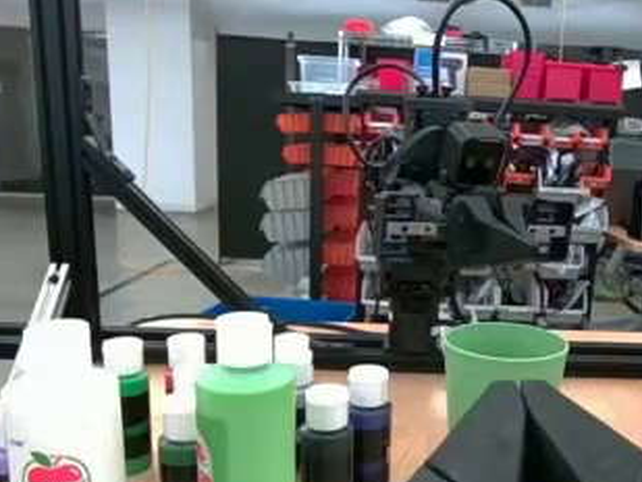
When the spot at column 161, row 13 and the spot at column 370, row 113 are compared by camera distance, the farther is the spot at column 161, row 13.
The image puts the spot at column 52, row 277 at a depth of 2.4 feet.
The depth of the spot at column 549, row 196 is 7.0 feet.
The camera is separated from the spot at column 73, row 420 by 1.1 feet.
